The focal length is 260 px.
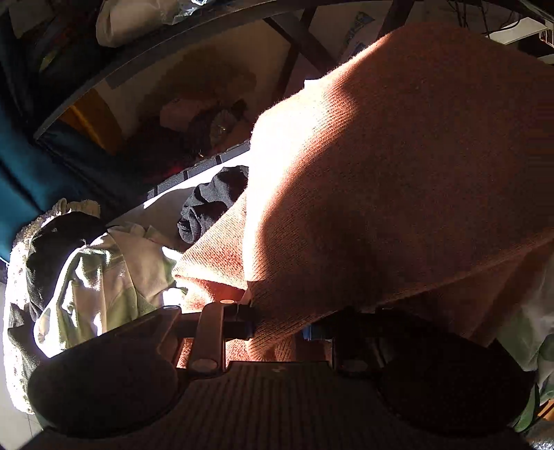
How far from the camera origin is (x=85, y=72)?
0.833ft

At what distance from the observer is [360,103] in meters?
0.08

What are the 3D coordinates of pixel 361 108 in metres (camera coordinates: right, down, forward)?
(0.029, -0.042, 0.080)

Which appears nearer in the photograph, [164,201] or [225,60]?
[164,201]

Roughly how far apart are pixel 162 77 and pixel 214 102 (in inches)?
7.90

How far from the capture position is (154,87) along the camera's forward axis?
63.0 cm

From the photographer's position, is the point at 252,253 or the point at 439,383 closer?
the point at 439,383

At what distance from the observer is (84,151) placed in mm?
362

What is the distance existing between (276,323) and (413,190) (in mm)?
69

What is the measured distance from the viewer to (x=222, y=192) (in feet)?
0.86

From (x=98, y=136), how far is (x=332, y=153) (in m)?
0.61

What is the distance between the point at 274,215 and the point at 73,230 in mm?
300

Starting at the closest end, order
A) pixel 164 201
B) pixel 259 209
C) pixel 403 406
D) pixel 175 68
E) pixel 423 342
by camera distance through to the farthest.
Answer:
pixel 403 406 → pixel 423 342 → pixel 259 209 → pixel 164 201 → pixel 175 68

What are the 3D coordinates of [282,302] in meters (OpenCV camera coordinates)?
(0.001, 0.027, 0.094)

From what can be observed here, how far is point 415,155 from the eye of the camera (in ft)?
0.24

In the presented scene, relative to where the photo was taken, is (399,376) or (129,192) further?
(129,192)

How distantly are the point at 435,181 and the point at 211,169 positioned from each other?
1.023ft

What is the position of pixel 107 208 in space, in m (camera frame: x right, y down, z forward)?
(-0.305, -0.038, 0.390)

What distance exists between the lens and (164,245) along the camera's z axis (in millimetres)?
269

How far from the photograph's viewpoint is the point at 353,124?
8.2 centimetres

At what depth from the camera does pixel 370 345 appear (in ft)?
0.23

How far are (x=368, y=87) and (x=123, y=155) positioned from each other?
618 mm

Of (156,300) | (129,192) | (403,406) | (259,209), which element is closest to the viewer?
(403,406)
